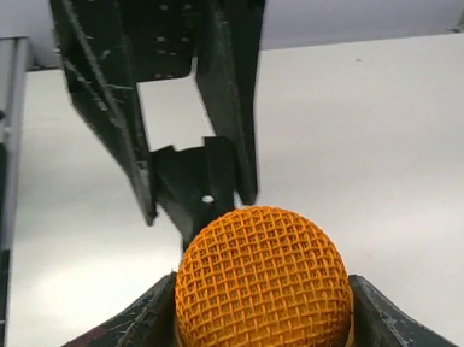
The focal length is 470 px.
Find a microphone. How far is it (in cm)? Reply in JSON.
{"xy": [264, 304], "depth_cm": 10.2}
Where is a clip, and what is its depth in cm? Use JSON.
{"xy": [195, 189], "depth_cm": 18.6}
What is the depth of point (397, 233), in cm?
55.1
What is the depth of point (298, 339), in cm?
10.0
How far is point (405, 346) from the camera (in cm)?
9.0
